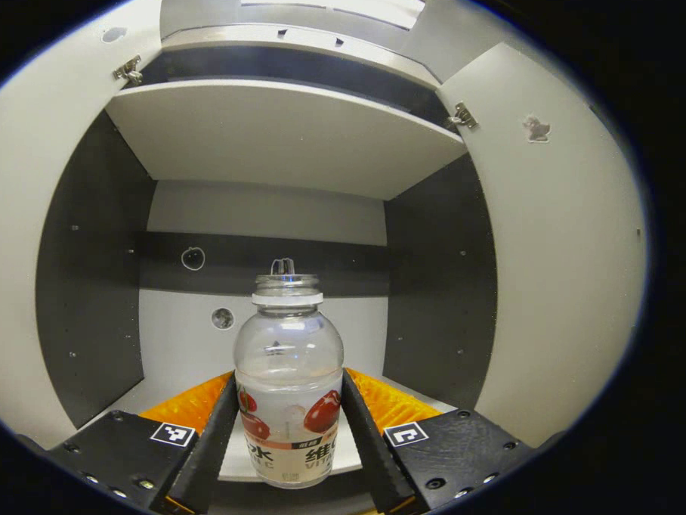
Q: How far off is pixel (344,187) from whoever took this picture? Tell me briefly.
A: It's roughly 44.8cm from the lens.
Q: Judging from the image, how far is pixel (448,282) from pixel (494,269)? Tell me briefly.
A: Approximately 8.8cm.
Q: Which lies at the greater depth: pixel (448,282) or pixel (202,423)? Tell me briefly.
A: Probably pixel (448,282).
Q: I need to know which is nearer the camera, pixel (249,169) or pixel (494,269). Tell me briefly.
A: Pixel (494,269), I think.
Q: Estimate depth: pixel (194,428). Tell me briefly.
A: Somewhere near 6.1cm.
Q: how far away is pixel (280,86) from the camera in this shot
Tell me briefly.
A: It's 18.6cm away.
